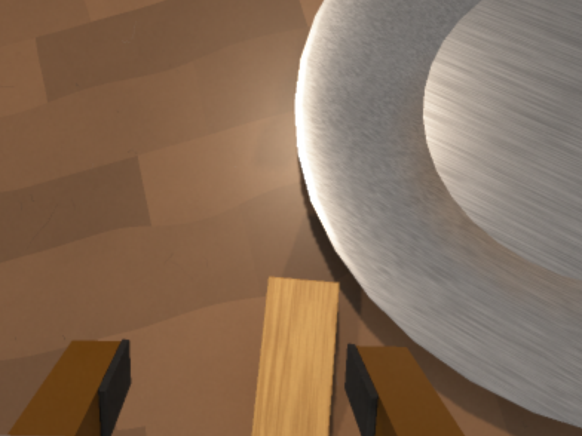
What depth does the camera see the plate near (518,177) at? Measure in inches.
9.1 inches.

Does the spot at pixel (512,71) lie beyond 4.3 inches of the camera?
Yes.

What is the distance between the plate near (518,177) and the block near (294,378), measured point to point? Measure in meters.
0.121 meters.

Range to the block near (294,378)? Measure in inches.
7.3 inches.

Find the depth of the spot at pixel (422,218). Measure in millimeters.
223 millimeters.

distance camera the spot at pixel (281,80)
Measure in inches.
10.1 inches.

